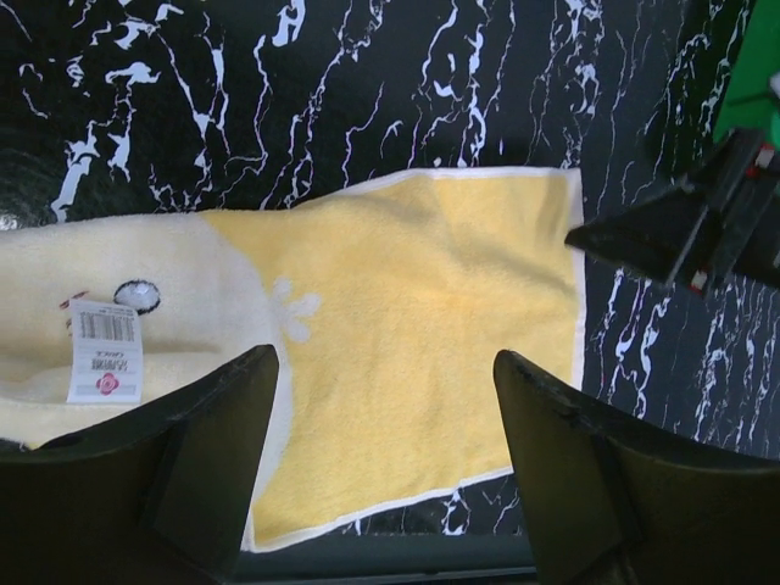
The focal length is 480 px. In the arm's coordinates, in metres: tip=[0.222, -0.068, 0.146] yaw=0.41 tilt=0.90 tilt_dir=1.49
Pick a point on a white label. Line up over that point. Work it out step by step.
White label: at (106, 377)
Spot straight below the gripper: (261, 308)
Error right in the image ≈ -0.077 m
Error up in the image ≈ -0.023 m
Image right, in the arm's axes = (cos(yaw), sin(yaw)) = (cos(0.41), sin(0.41)) = (0.917, 0.399)
Image up, in the arm's axes = (-sin(yaw), cos(yaw)) = (-0.399, 0.917)
Move = error right × image right + error up × image up = -0.077 × (0.917, 0.399) + (-0.023) × (-0.399, 0.917) = (-0.061, -0.052) m
Target = tip + move = (0.222, -0.068) + (-0.061, -0.052) = (0.161, -0.120) m
Distance to move = √((-0.061)² + (-0.052)²) = 0.080 m
Lined up before the move (within 0.02 m)? 0.080 ≥ 0.02, so no
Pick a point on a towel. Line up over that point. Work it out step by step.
Towel: at (388, 287)
Spot straight below the gripper: (261, 308)
Error right in the image ≈ 0.084 m
Error up in the image ≈ 0.009 m
Image right, in the arm's axes = (cos(yaw), sin(yaw)) = (cos(0.41), sin(0.41)) = (0.917, 0.399)
Image up, in the arm's axes = (-sin(yaw), cos(yaw)) = (-0.399, 0.917)
Move = error right × image right + error up × image up = 0.084 × (0.917, 0.399) + 0.009 × (-0.399, 0.917) = (0.073, 0.042) m
Target = tip + move = (0.222, -0.068) + (0.073, 0.042) = (0.295, -0.026) m
Distance to move = √(0.073² + 0.042²) = 0.084 m
Lined up before the move (within 0.02 m)? 0.084 ≥ 0.02, so no
